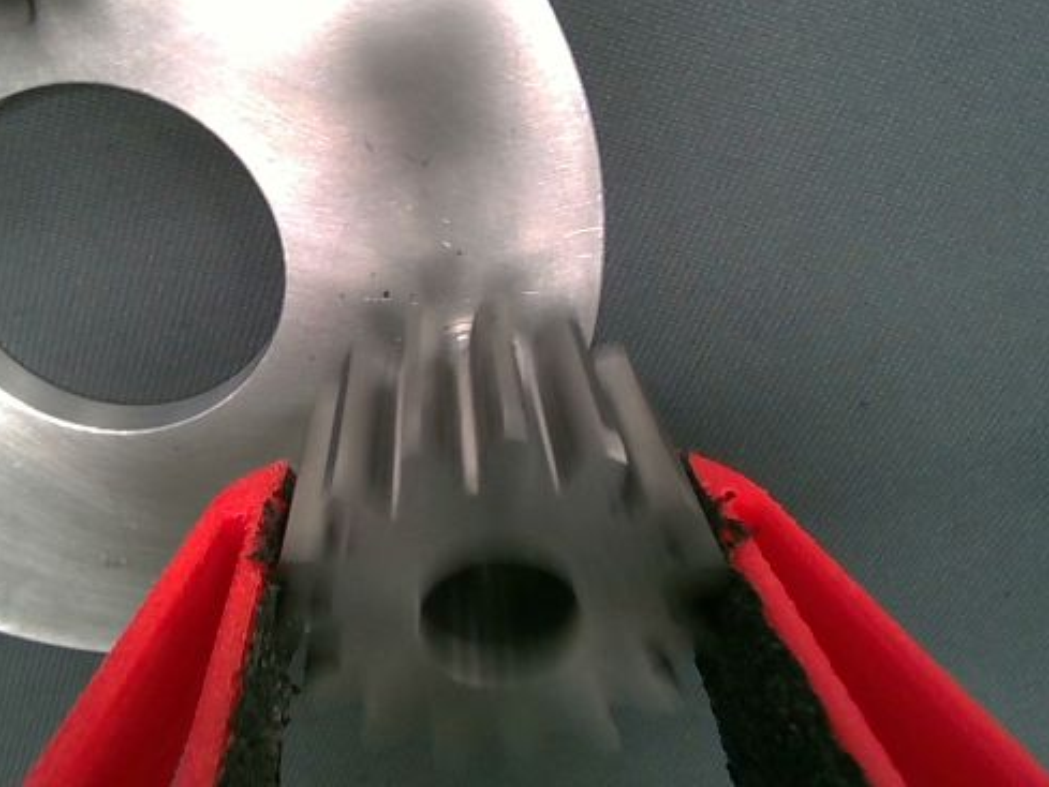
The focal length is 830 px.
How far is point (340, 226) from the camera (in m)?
0.11
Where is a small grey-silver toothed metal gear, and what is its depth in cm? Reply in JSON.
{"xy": [498, 552], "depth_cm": 7.6}
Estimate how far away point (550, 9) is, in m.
0.10
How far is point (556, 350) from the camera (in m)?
0.10
